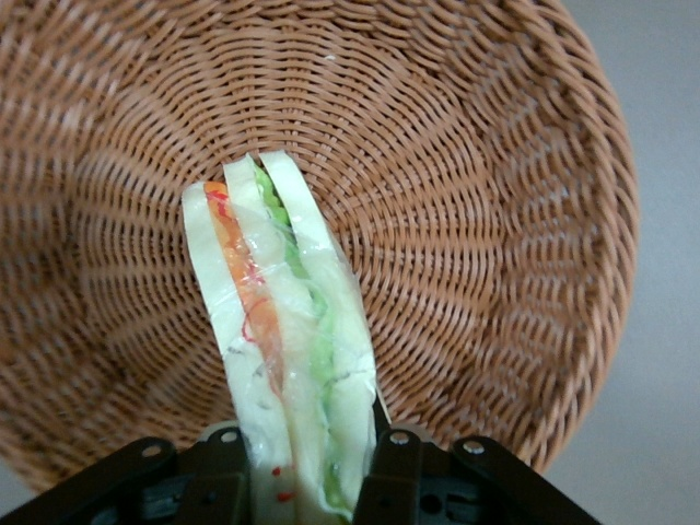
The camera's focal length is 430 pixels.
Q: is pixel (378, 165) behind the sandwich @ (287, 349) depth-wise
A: Yes.
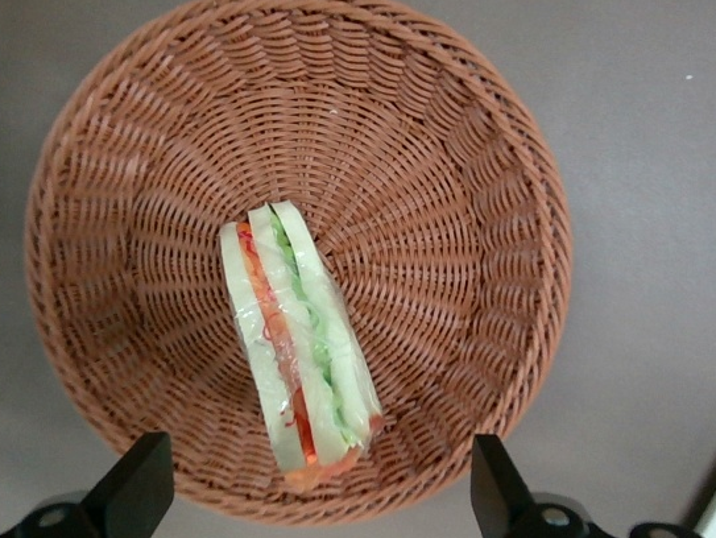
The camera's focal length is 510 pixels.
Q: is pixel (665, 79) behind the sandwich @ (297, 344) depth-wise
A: Yes.
